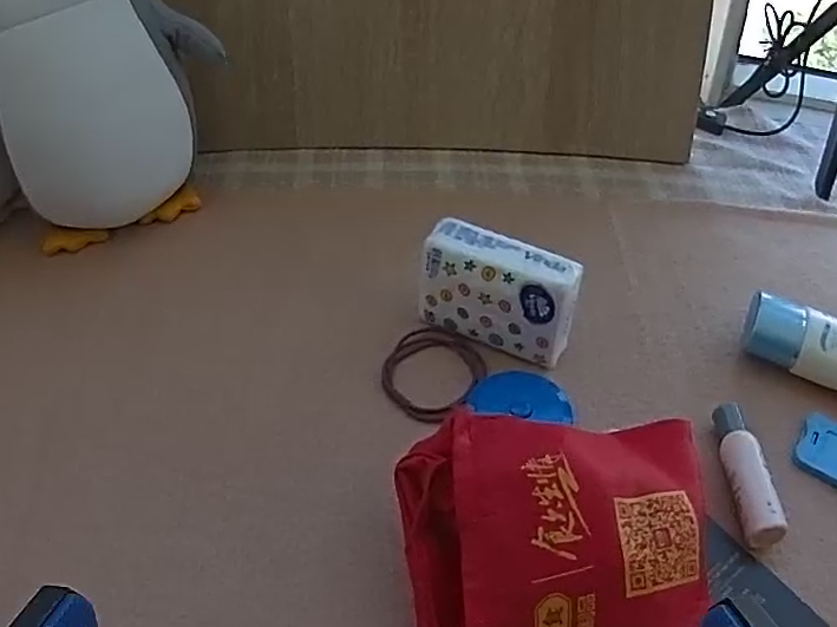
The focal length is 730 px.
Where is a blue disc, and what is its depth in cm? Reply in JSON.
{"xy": [510, 392], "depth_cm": 33.2}
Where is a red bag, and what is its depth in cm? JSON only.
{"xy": [556, 547], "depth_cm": 24.0}
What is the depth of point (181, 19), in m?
0.387
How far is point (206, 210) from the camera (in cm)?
44.6
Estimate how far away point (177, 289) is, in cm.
39.7
